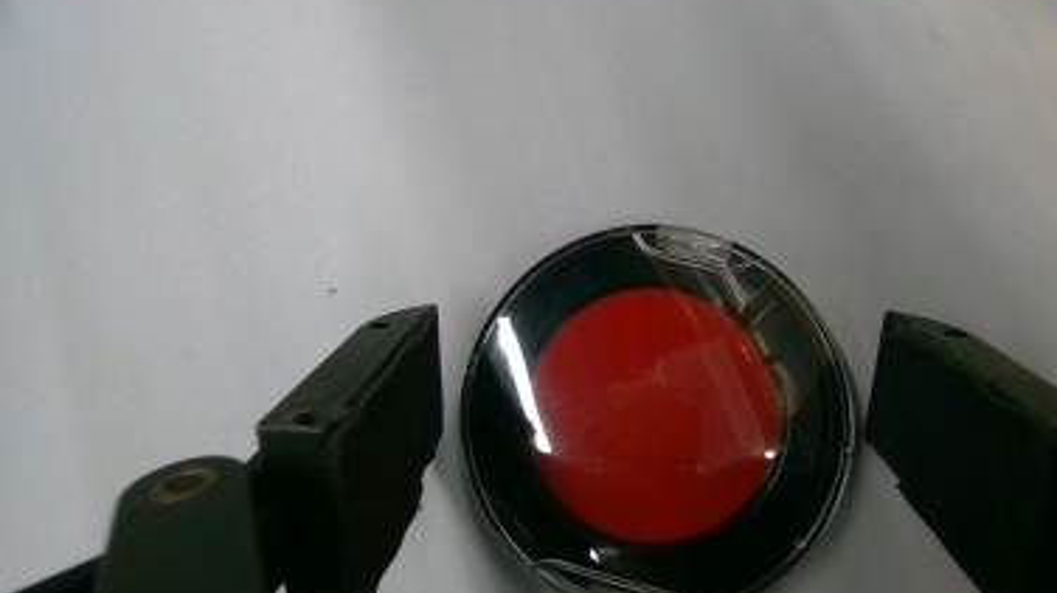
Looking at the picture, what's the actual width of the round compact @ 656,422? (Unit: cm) I'd estimate 6.2 cm.
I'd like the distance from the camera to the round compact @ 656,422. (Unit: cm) I'd say 9.8 cm.
